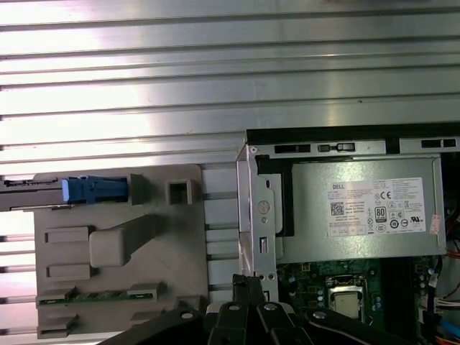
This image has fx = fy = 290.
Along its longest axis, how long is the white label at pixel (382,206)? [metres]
0.076

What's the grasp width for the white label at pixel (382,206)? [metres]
0.041

